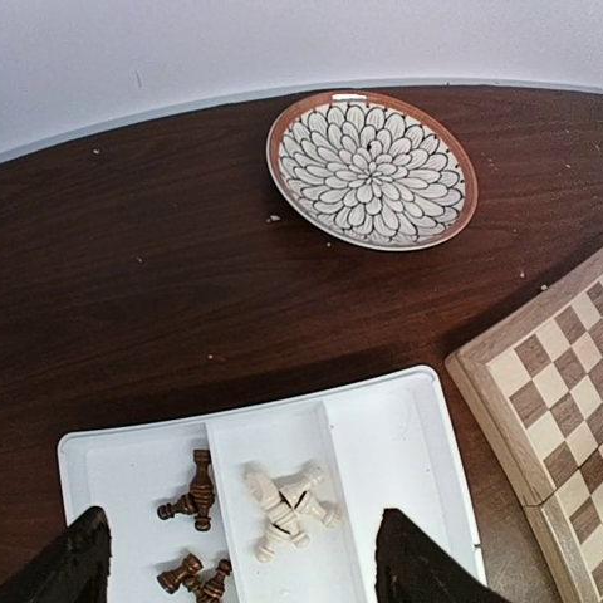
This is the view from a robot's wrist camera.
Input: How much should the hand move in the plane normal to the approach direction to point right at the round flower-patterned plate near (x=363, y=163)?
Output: 119 mm right and 61 mm up.
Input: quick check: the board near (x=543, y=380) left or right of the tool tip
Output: Looks like right.
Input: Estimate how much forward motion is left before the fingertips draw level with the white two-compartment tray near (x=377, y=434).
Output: Still 171 mm.
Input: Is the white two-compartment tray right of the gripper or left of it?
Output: I'd say right.
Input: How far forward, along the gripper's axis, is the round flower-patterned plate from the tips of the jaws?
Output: Still 359 mm.
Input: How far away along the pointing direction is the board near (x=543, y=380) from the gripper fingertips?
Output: 176 mm or so.
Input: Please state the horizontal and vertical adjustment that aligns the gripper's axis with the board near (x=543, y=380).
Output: It's 247 mm right and 80 mm down.
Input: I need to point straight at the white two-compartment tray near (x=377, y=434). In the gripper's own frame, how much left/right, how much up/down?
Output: It's 100 mm right and 117 mm down.
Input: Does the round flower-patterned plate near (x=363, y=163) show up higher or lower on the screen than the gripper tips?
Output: In the frame, the round flower-patterned plate near (x=363, y=163) appears higher than the gripper tips.
